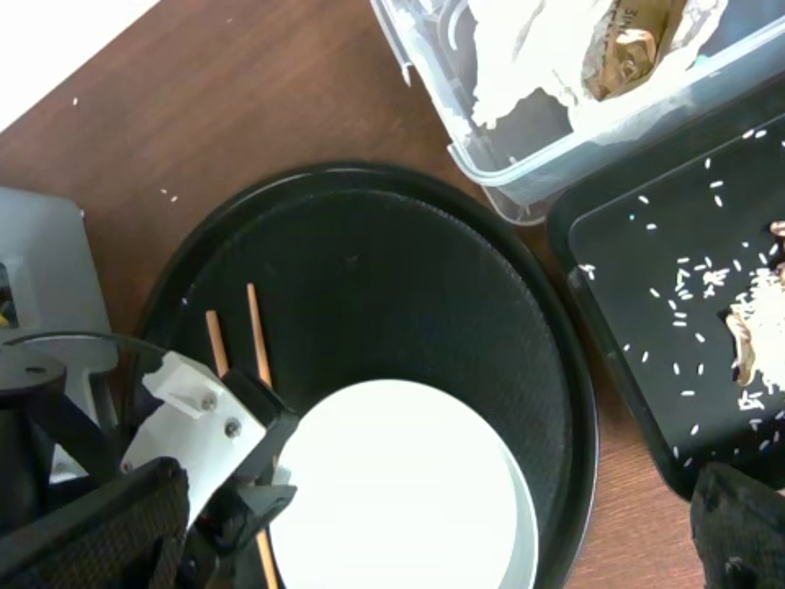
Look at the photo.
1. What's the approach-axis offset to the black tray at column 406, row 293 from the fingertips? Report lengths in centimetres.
26.3 cm.
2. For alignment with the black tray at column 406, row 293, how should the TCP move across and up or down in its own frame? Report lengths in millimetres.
Left by 23 mm, down by 82 mm.
